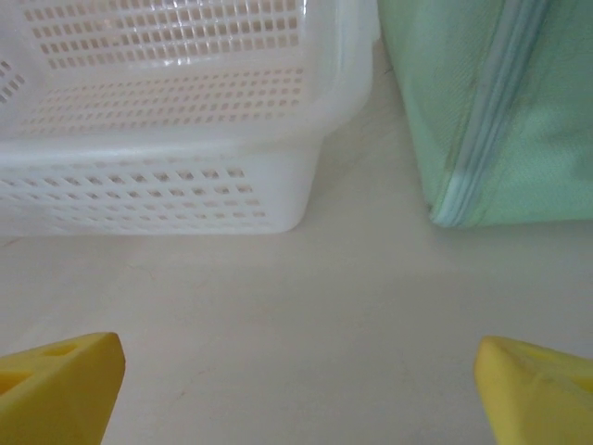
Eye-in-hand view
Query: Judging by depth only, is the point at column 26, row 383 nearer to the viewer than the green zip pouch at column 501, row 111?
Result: yep
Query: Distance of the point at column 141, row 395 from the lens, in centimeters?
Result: 17.2
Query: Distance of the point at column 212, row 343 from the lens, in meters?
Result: 0.183
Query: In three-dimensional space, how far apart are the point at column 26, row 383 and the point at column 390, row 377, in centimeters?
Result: 13.8
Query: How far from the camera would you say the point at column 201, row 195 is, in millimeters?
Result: 166
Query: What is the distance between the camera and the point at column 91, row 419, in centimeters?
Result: 8.2
